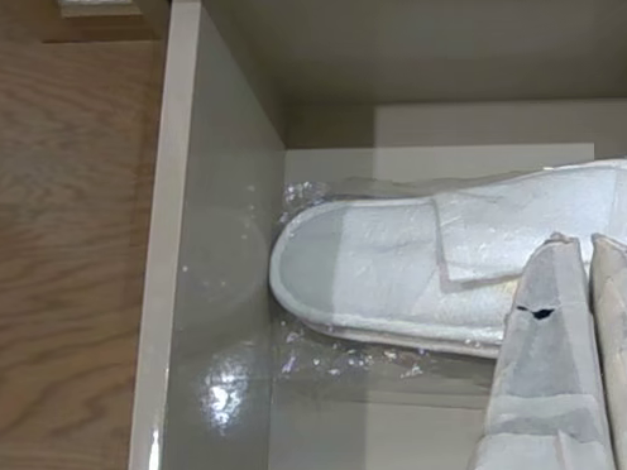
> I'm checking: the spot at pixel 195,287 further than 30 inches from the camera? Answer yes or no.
No
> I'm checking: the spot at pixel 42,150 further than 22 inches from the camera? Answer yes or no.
Yes
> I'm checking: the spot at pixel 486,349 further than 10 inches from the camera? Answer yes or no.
Yes
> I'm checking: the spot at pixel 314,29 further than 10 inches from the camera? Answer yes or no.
Yes
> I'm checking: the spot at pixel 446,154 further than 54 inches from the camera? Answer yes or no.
No
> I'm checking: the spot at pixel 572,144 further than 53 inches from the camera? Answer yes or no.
No
